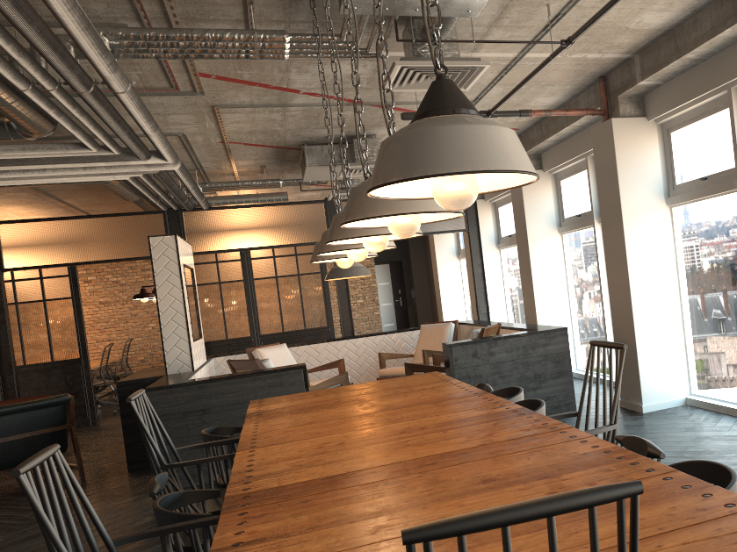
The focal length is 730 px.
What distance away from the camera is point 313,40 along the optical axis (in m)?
4.64

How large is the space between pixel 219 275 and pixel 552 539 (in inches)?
427

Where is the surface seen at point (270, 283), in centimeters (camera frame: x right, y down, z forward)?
(-136, 11, 1168)

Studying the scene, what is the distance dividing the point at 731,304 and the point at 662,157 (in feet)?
5.20

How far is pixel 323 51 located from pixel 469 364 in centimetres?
304

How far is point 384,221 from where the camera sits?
2.39 m

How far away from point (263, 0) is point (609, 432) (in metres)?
3.22

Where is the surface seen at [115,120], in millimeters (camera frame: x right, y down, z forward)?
(-1629, -1042, 5630)

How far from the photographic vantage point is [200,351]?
8.32 meters

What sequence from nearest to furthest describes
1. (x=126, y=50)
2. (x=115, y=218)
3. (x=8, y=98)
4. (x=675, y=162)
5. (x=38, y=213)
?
1. (x=126, y=50)
2. (x=8, y=98)
3. (x=675, y=162)
4. (x=115, y=218)
5. (x=38, y=213)

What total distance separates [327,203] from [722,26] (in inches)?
269

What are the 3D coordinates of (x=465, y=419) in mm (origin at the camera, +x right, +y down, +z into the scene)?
(395, 596, 3040)

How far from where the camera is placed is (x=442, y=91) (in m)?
1.52

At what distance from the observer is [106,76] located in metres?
4.59

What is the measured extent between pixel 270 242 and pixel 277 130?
9.57 ft

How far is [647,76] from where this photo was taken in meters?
5.70

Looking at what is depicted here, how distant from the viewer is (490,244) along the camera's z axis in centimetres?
1180

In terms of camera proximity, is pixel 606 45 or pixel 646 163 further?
pixel 646 163

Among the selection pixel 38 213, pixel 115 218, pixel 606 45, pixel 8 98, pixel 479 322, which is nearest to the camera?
pixel 8 98

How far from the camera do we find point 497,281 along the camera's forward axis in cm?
1178

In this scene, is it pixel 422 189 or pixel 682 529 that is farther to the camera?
pixel 422 189

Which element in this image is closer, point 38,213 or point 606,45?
point 606,45

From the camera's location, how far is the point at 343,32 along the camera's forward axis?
4.52 metres
